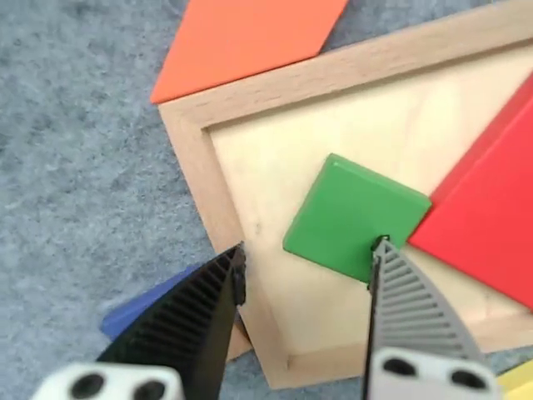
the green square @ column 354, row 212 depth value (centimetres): 11.6
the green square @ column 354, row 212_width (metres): 0.035
